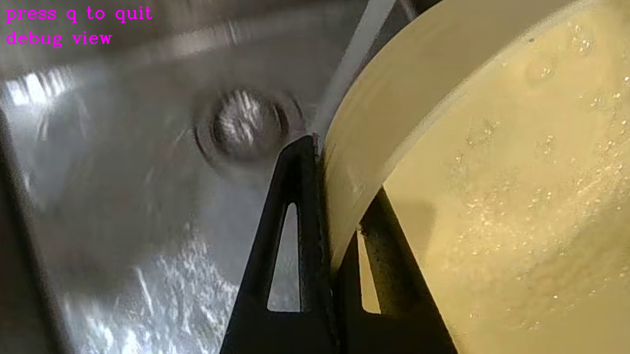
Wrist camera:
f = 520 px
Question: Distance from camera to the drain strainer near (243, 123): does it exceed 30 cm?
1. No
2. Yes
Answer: 2. Yes

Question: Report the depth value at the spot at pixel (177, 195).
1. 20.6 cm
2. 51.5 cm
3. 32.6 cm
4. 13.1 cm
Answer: 2. 51.5 cm

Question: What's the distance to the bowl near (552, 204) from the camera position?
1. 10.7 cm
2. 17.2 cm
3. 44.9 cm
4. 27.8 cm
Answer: 2. 17.2 cm

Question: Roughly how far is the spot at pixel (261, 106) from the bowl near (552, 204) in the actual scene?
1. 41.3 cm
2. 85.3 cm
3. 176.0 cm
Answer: 1. 41.3 cm

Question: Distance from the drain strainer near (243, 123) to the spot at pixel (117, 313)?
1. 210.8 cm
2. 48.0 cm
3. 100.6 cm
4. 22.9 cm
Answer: 4. 22.9 cm

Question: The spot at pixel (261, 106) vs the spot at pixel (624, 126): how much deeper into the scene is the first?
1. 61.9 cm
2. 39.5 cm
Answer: 2. 39.5 cm

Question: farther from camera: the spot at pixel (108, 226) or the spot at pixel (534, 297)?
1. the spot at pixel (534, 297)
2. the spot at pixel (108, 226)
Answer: 2. the spot at pixel (108, 226)

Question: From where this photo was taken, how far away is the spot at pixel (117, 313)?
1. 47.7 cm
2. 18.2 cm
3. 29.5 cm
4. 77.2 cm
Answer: 1. 47.7 cm

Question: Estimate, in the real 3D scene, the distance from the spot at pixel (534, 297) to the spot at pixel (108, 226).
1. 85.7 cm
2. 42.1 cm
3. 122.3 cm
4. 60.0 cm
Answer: 2. 42.1 cm

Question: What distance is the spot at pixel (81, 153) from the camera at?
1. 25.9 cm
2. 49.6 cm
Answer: 2. 49.6 cm

